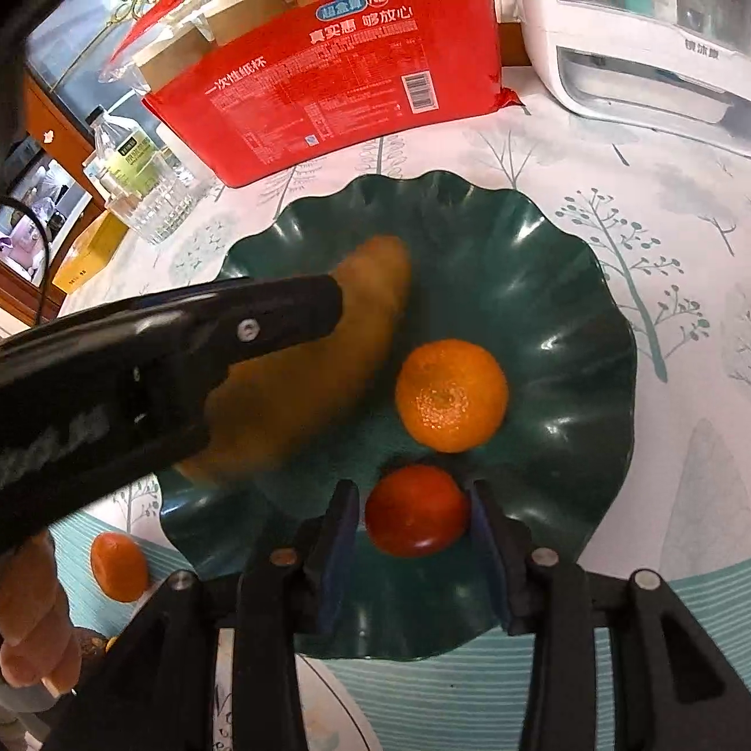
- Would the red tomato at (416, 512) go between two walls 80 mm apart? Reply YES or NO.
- YES
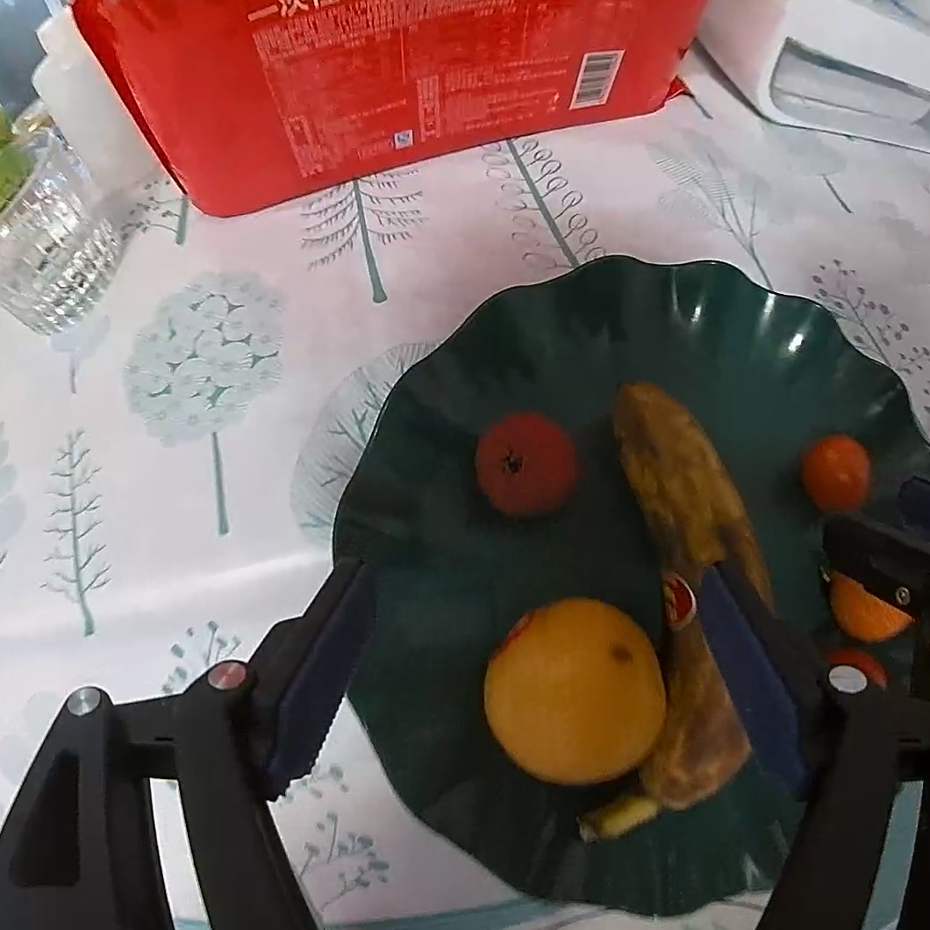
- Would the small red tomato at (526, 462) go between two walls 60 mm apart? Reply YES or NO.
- YES
